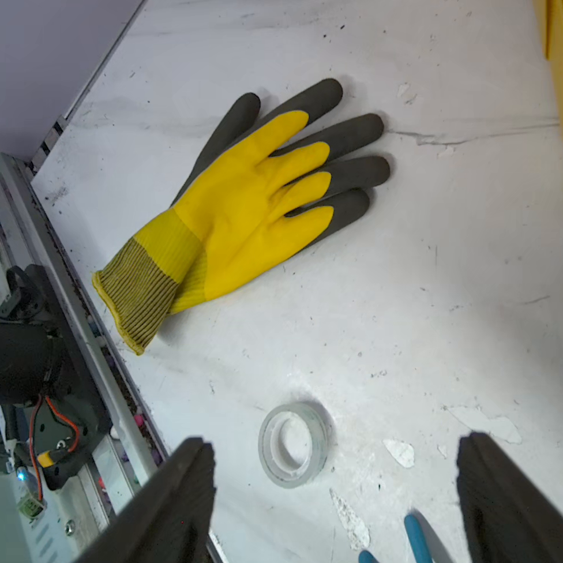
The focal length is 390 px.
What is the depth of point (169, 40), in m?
0.402
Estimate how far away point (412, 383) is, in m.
0.216
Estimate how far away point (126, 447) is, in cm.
29.8
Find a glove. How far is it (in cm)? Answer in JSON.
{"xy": [263, 200], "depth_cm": 26.7}
